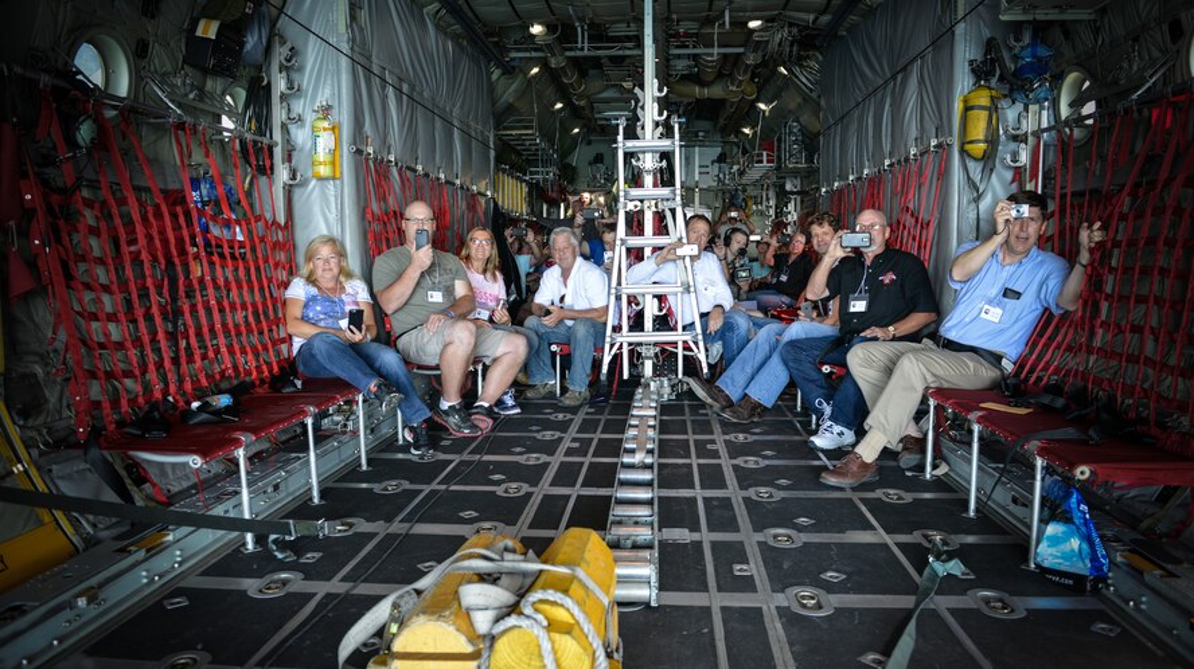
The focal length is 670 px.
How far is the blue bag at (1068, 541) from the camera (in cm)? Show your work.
Edge pixels: (1071, 483), (1071, 585)
Real size ≈ 34.4 cm
Size in the image = 585 - 483 = 102 px
Depth = focal length * real size / size in the image = 670 * 34.4 / 102 = 226.0 cm
